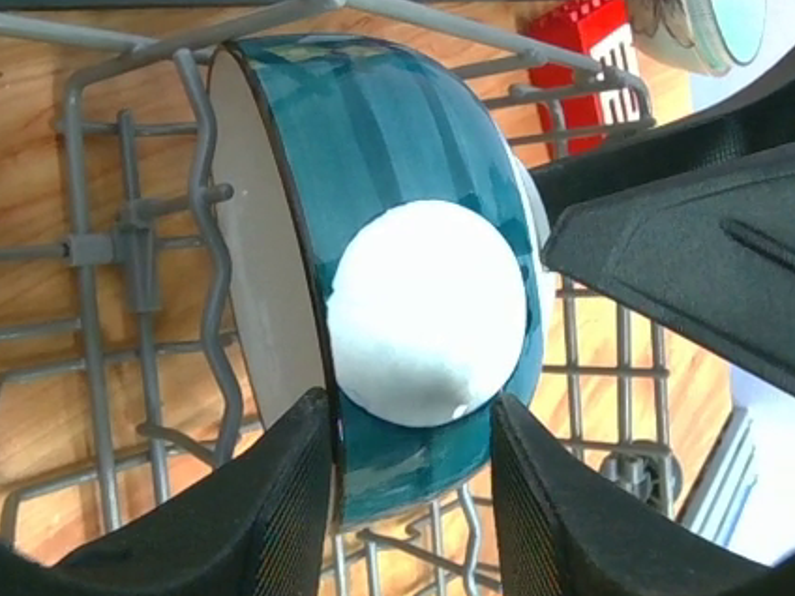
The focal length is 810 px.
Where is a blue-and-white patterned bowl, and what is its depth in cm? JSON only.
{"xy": [379, 218], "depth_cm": 14.0}
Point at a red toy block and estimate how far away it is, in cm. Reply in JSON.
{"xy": [584, 27], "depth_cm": 39.0}
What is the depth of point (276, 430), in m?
0.119
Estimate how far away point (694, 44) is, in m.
0.431
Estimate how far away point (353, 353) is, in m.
0.137
